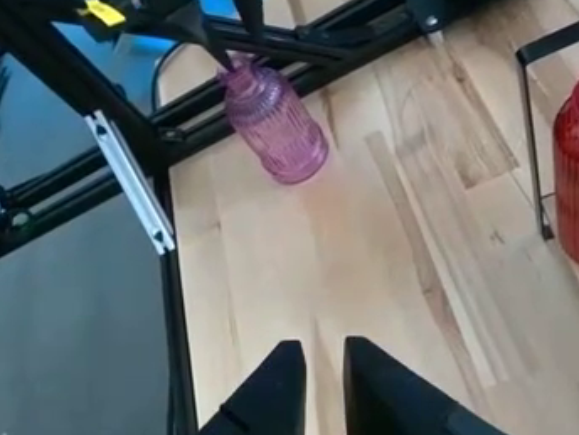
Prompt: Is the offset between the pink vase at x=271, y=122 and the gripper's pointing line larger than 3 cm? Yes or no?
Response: No

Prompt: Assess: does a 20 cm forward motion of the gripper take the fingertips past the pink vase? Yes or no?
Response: No

